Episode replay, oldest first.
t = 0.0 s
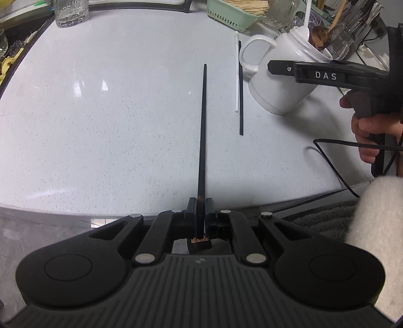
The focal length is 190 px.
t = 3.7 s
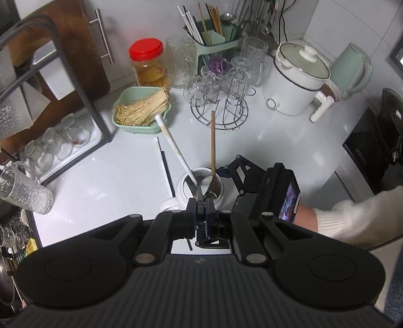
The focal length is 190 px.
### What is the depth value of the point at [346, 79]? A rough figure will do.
Roughly 56 cm.

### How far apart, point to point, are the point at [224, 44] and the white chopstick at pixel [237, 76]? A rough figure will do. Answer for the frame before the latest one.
Estimated: 10 cm.

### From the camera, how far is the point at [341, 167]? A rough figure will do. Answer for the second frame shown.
50 cm or so.

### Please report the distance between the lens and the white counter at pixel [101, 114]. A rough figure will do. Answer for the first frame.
Approximately 19 cm.

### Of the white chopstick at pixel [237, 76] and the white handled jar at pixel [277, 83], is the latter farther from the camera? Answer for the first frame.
no

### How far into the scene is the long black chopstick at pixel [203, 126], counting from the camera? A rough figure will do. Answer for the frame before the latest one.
The camera is 23 cm from the long black chopstick at pixel [203, 126].

